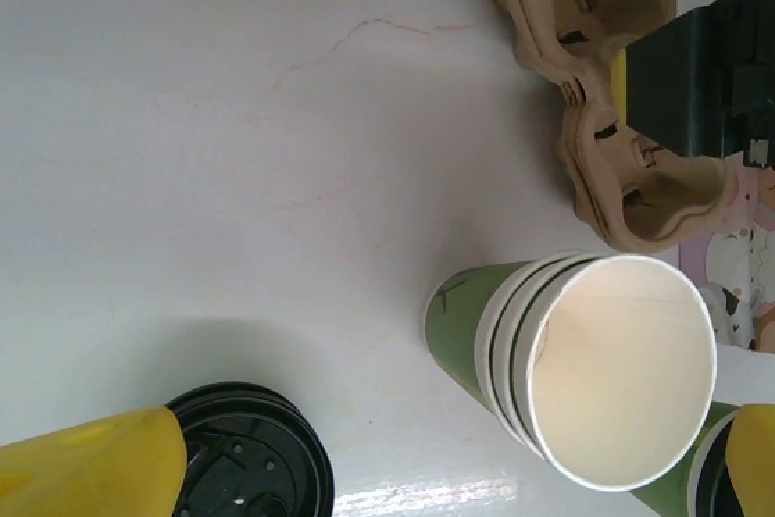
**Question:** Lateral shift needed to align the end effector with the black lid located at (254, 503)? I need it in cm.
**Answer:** From here, 9.1 centimeters to the left.

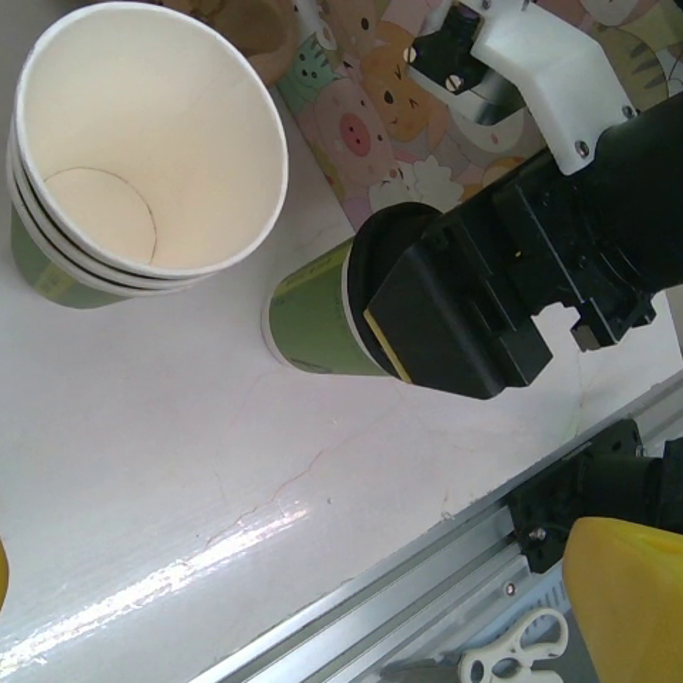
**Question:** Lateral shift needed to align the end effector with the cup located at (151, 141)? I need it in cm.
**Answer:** From here, 5.5 centimeters to the left.

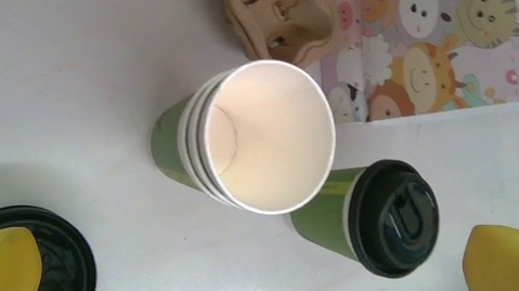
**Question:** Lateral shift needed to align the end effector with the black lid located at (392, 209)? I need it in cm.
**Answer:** From here, 10.6 centimeters to the right.

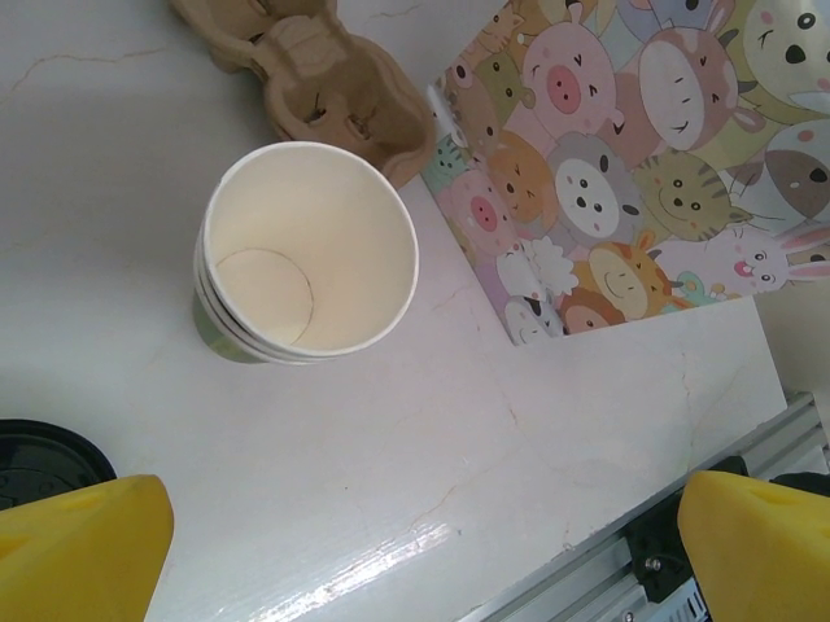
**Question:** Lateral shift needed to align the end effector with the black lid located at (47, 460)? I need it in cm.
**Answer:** From here, 16.9 centimeters to the left.

